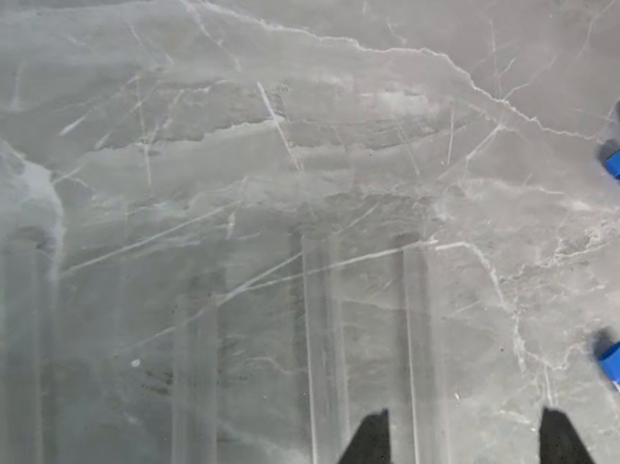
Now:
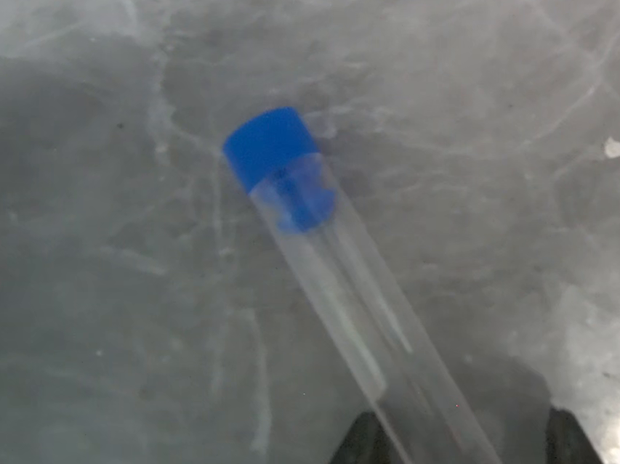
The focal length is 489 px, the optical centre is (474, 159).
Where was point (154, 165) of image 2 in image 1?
[519, 369]
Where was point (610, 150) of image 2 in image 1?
out of view
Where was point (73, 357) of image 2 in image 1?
out of view
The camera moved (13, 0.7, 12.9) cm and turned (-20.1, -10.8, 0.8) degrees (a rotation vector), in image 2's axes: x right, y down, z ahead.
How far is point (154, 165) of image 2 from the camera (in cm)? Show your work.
Same point in image 1: (519, 369)
Lens distortion: small, but non-square pixels can throw off triangulation
Depth by eye ≈ 10.1 cm
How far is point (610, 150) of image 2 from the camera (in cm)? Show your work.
Same point in image 1: out of view, so can't triangulate
Depth by eye ≈ 10.1 cm
